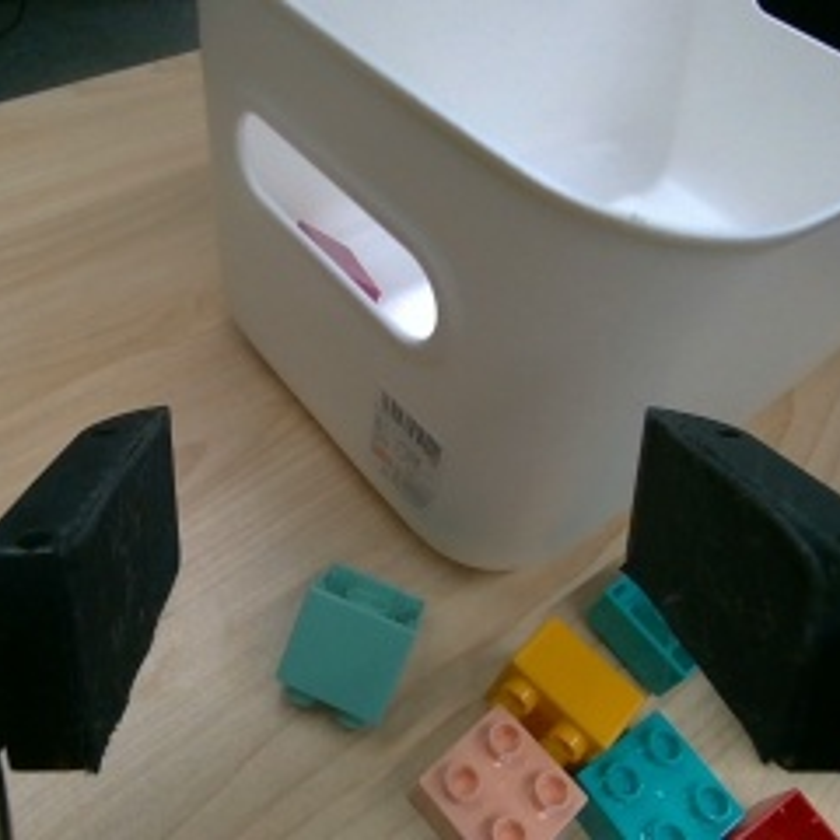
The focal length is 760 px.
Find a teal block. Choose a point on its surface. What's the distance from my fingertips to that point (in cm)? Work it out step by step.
Where the fingertips would meet: at (398, 471), depth ≈ 11.4 cm
Teal block: at (351, 645), depth ≈ 20.5 cm
Forward = object depth - fingertip depth = 20.5 - 11.4 = 9.1 cm
Right of the fingertips ≈ -0.5 cm
Down from the fingertips ≈ 5.3 cm
Total distance = sqrt(forward^2 + right^2 + down^2) = sqrt(9.1^2 + (-0.5)^2 + 5.3^2) = 10.5 cm
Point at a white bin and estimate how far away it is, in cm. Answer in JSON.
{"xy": [768, 173], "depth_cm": 33.9}
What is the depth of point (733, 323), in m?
0.152
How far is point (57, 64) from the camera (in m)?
1.567
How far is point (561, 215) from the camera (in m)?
0.129
